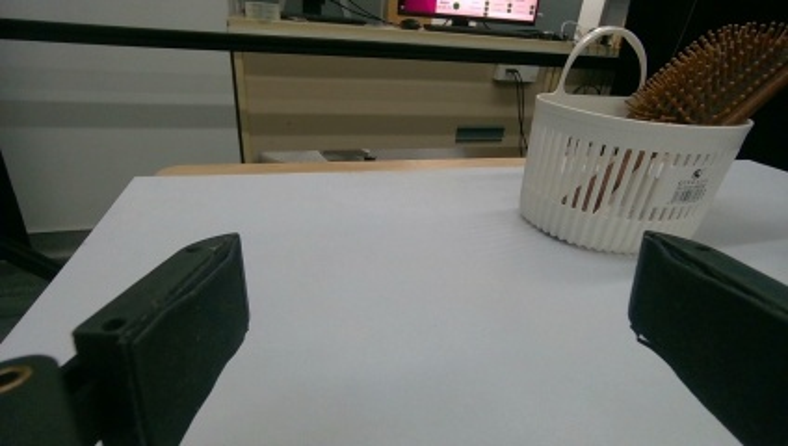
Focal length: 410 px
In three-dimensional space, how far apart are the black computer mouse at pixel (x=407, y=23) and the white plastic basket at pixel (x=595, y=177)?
Roughly 139.1 centimeters
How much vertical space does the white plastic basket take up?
Roughly 10.0 centimeters
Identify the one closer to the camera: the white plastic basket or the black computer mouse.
The white plastic basket
